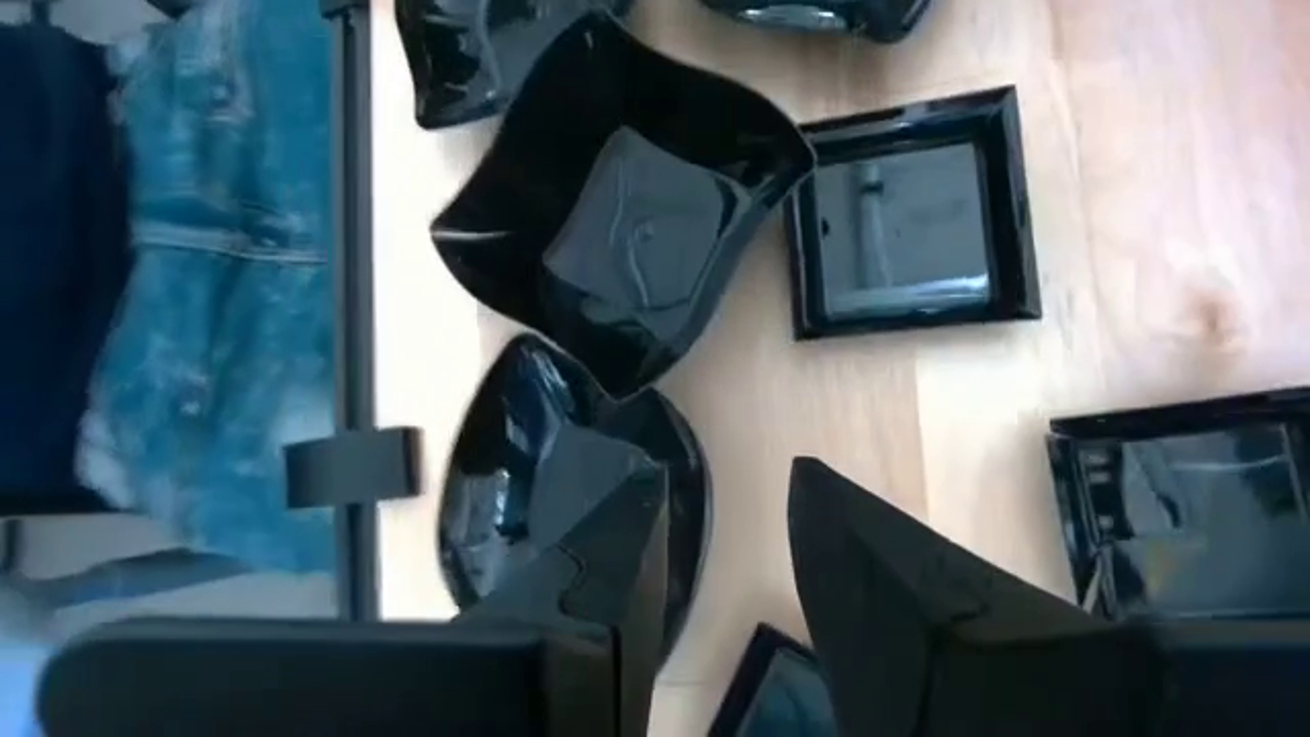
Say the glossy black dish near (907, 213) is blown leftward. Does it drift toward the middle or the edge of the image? the middle
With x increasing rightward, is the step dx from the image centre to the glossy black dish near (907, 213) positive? yes
